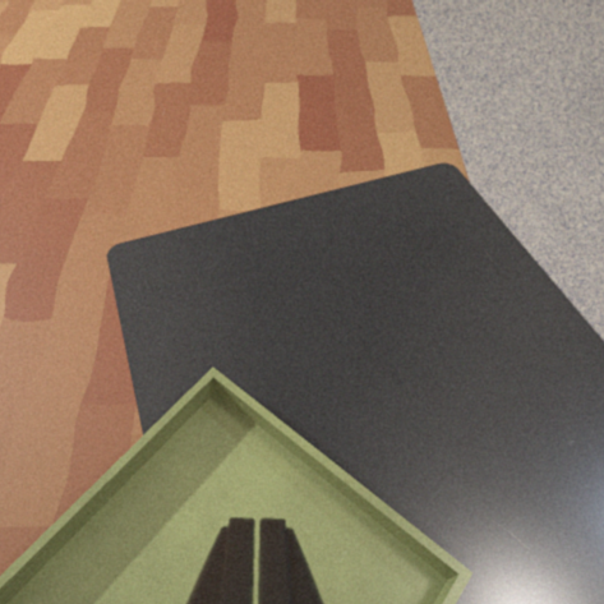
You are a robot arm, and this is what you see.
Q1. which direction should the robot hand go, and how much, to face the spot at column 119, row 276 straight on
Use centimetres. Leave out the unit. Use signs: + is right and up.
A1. (-8.6, 4.7)

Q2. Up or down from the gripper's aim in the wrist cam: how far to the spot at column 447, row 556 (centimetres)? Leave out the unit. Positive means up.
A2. -5.9

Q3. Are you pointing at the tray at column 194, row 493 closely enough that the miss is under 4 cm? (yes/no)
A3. No.

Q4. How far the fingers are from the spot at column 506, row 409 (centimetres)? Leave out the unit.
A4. 19.7

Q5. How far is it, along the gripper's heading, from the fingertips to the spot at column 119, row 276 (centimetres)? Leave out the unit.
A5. 21.2

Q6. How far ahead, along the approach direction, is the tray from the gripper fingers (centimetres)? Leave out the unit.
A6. 12.6

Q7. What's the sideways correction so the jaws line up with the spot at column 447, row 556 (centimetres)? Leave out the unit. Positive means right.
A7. 7.4

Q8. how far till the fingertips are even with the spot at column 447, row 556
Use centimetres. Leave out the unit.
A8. 9.3

